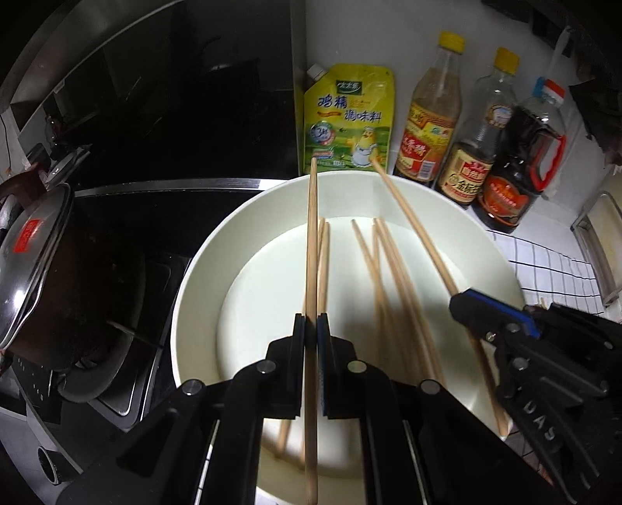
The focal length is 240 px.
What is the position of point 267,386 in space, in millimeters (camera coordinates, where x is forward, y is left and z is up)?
(70, 14, -42)

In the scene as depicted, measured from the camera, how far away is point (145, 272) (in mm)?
206

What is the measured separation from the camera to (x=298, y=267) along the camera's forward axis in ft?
0.762

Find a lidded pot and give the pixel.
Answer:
(35, 267)

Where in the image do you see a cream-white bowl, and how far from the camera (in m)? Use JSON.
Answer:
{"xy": [202, 280], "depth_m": 0.178}

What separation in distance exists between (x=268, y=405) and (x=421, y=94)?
31.6 centimetres

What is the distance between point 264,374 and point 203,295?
0.129m

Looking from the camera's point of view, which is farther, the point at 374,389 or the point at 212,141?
the point at 212,141

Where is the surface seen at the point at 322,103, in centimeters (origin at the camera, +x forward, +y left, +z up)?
(27.4, -1.6, 21.4)

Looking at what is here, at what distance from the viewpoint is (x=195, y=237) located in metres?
0.288

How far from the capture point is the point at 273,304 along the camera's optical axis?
0.694 ft

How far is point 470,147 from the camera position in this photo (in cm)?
23.1

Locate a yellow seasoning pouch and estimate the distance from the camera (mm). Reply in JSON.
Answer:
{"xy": [347, 120], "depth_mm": 288}

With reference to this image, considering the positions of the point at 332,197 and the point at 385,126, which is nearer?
the point at 332,197

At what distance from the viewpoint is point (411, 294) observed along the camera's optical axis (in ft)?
0.697

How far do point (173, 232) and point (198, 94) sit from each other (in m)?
0.191

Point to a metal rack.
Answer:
(596, 242)

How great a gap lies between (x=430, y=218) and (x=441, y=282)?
0.225 ft

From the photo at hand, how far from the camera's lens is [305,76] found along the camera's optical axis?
246 millimetres

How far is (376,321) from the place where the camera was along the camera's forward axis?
201 millimetres

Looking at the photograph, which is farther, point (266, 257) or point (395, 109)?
point (395, 109)
